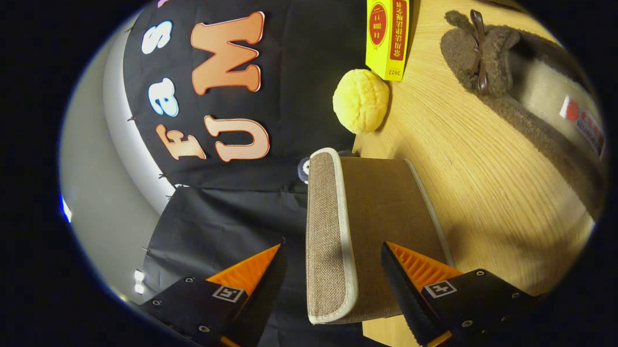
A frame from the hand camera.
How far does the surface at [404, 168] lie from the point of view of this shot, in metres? That's 0.272 m.
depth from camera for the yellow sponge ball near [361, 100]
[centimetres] About 36.1 cm from the camera.
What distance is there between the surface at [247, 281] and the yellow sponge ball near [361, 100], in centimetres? Approximately 39.6 cm.
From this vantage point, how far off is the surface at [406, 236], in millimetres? It's 183 mm away.
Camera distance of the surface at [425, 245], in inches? The surface at [425, 245] sits about 6.9 in away.
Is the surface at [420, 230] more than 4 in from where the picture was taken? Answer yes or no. yes
